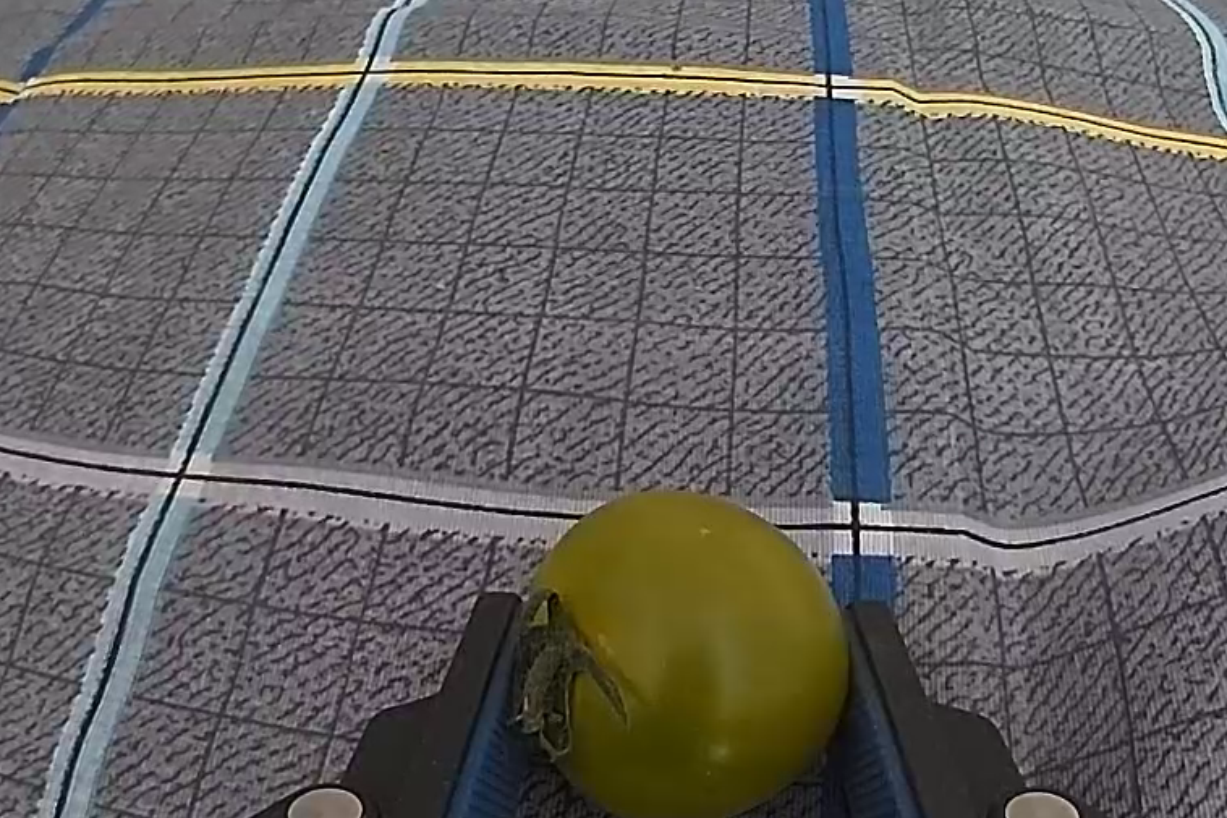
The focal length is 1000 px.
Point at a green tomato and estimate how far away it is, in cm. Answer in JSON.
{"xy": [690, 677], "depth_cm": 9.9}
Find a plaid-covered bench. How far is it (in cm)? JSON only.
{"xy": [836, 161], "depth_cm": 19.2}
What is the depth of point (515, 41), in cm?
21.9
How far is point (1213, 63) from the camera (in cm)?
22.8
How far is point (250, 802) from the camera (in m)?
0.111
